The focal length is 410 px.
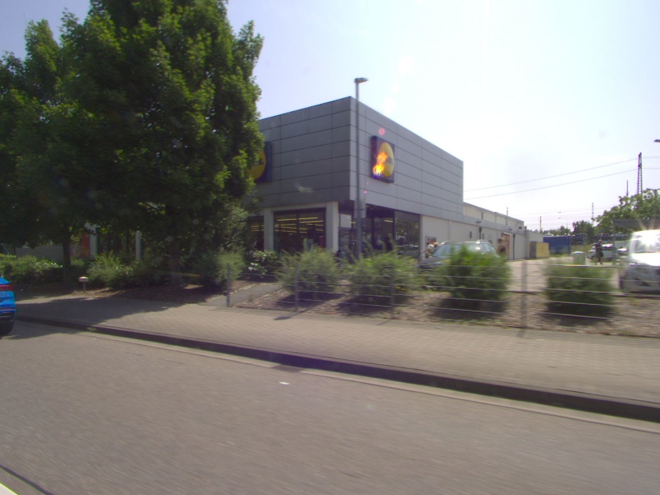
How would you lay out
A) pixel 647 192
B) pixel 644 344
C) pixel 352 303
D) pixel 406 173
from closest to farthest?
pixel 644 344 < pixel 352 303 < pixel 406 173 < pixel 647 192

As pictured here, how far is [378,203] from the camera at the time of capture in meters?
20.4

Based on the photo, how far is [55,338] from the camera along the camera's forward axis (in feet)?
26.6

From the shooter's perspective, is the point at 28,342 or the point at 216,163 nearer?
the point at 28,342

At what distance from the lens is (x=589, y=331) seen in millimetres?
6611

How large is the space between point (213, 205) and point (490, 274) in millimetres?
9576

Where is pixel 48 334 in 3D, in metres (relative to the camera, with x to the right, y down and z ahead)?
(-5.75, 1.71, 8.48)

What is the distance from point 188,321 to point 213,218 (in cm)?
610

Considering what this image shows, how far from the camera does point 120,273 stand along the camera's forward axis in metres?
15.9

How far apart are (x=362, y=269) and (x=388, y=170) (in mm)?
12181

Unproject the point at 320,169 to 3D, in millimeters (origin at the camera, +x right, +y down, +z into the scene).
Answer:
(-439, -3581, 19486)

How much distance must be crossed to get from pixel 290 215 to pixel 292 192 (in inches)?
48.0

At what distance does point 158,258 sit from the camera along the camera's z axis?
1976cm

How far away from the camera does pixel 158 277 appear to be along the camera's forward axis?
15.4m

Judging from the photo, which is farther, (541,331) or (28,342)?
(28,342)

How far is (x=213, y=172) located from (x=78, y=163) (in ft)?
11.6

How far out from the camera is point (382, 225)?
26.8 m

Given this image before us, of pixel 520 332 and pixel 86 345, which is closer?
pixel 520 332

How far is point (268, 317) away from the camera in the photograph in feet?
30.4

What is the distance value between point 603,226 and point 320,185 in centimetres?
3438

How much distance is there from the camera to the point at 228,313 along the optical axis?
32.6 feet

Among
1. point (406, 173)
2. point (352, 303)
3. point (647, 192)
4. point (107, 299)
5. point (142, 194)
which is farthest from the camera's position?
point (647, 192)

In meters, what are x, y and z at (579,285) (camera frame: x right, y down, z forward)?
(4.47, 0.65, 7.14)
